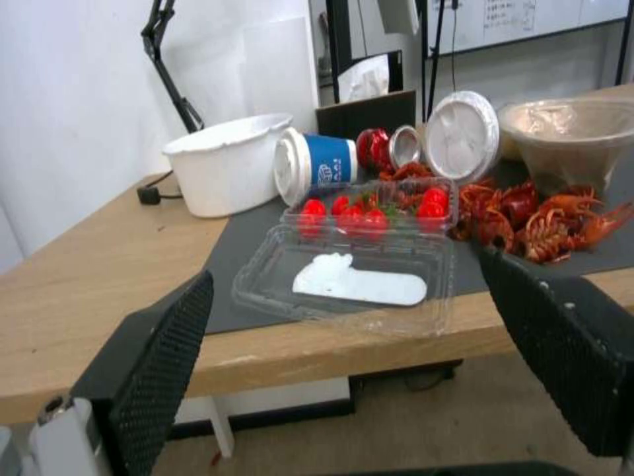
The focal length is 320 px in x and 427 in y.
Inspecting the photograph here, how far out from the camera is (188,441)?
3.717 feet

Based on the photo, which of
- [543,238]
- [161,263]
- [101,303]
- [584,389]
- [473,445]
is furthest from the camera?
[473,445]

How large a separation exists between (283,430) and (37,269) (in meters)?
0.843

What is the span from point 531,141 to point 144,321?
1.224 ft

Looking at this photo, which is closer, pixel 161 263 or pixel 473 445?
pixel 161 263

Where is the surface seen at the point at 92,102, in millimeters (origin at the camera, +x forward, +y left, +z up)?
(807, 578, 273)

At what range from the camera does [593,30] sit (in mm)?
2653

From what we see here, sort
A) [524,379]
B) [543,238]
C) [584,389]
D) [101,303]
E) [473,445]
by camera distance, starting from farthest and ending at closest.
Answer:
[524,379]
[473,445]
[101,303]
[543,238]
[584,389]

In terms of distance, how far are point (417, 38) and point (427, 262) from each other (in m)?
2.628

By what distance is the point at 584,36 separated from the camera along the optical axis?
267.2cm

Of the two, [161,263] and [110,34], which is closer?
[161,263]

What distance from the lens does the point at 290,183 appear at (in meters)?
0.457

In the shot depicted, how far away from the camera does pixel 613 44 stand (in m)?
2.688

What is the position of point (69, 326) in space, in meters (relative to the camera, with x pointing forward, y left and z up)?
(0.327, 0.257, -0.062)

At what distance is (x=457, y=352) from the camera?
0.788 feet

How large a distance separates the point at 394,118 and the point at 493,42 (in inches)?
88.91

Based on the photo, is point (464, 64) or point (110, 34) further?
point (464, 64)

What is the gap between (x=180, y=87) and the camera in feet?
2.612

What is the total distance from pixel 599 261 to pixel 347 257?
21.2 cm

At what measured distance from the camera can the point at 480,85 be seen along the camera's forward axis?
277.1 centimetres

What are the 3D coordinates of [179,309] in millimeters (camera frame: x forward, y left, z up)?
(93, 40, -14)

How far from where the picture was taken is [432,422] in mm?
1059

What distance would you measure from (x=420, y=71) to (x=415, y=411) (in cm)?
216.5
